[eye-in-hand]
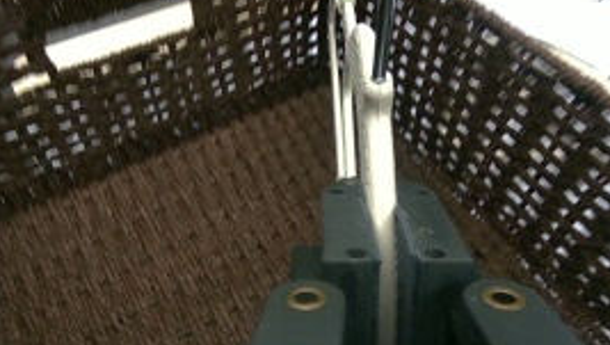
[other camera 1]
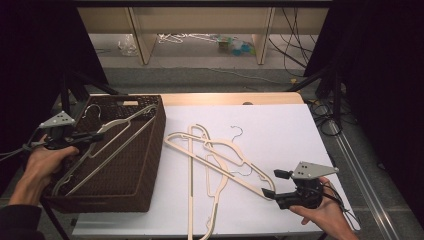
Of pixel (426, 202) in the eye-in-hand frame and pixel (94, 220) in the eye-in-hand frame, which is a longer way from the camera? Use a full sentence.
Between pixel (426, 202) in the eye-in-hand frame and pixel (94, 220) in the eye-in-hand frame, the one lying at greater depth is pixel (94, 220) in the eye-in-hand frame.
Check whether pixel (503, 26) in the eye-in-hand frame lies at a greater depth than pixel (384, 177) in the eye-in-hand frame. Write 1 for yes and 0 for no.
1
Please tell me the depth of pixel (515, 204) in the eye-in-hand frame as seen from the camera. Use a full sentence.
Relative to the camera, pixel (515, 204) in the eye-in-hand frame sits at a depth of 0.256 m.
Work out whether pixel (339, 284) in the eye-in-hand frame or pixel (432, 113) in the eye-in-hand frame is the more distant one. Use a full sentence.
Between pixel (339, 284) in the eye-in-hand frame and pixel (432, 113) in the eye-in-hand frame, the object deeper in the scene is pixel (432, 113) in the eye-in-hand frame.
